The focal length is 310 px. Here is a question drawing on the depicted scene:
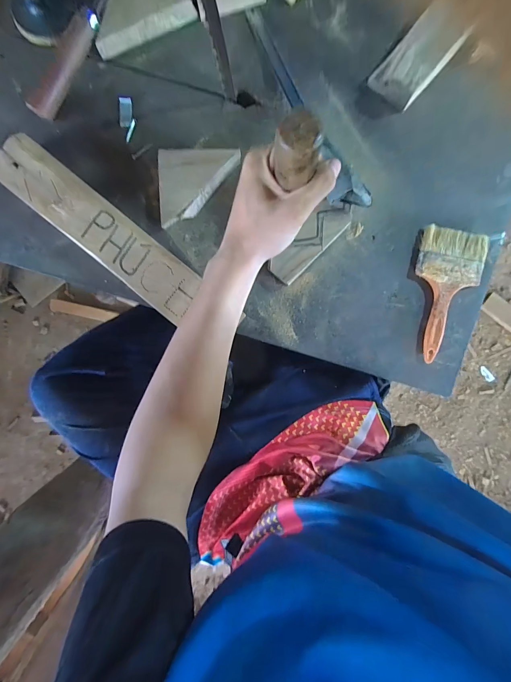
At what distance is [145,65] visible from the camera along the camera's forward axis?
1.463ft

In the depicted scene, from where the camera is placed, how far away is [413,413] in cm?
120.7

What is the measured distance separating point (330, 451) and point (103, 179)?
19.65 inches

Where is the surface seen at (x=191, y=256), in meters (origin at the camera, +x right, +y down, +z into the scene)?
(-0.094, -0.125, 0.451)

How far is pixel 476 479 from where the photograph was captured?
48.01 inches

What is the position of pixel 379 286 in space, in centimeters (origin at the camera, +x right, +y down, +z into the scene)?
(18.3, -8.0, 45.2)

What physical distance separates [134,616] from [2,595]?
681 millimetres

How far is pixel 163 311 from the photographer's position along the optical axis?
1.382ft

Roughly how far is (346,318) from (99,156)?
1.404 ft

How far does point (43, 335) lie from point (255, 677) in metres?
1.317

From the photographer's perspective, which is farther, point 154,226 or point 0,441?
point 0,441

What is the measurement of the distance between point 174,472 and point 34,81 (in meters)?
0.586

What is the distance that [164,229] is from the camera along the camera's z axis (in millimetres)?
445

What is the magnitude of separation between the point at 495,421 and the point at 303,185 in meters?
1.418

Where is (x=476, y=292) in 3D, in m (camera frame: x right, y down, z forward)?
(0.323, -0.070, 0.449)

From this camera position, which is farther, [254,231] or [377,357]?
[377,357]

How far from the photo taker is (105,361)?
0.479 m

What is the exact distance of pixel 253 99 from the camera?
44.4 centimetres

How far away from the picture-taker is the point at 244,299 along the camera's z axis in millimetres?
305

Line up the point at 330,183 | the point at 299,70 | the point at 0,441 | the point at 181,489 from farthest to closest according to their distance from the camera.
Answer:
the point at 0,441 > the point at 299,70 > the point at 181,489 > the point at 330,183

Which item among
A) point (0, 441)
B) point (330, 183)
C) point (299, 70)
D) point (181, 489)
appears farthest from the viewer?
point (0, 441)

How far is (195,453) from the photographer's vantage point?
1.004 feet

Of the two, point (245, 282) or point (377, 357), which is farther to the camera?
point (377, 357)
